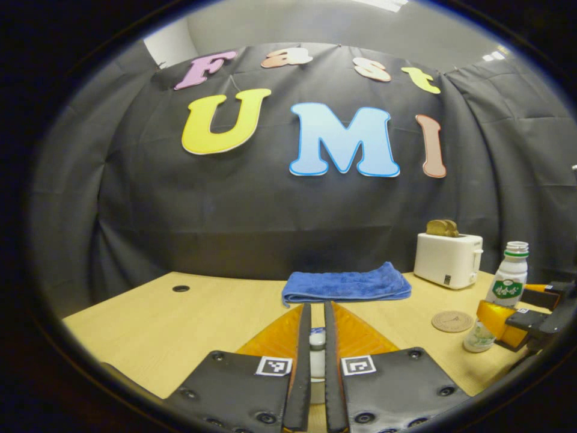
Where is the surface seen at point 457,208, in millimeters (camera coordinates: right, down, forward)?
(708, -46, 583)

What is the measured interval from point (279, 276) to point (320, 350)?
593mm

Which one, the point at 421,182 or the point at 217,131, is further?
the point at 217,131

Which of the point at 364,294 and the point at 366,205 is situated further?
the point at 366,205

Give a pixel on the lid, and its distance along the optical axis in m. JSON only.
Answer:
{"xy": [317, 340], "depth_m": 0.071}

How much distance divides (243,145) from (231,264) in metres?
0.483

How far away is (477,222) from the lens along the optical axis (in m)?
0.539

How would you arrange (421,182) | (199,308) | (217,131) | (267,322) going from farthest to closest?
1. (217,131)
2. (421,182)
3. (199,308)
4. (267,322)

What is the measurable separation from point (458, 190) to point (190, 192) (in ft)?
3.604

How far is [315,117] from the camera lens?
0.621m

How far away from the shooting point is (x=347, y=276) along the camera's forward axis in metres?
0.556

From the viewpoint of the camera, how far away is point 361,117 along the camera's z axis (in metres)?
0.605

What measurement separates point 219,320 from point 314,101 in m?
0.868

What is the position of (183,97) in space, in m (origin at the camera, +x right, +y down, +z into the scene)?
(-0.564, -0.680, 0.691)

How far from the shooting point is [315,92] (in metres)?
0.640

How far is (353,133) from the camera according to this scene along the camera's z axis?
603 millimetres

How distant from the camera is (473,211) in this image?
0.552 meters

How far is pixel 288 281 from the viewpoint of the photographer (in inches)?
22.09
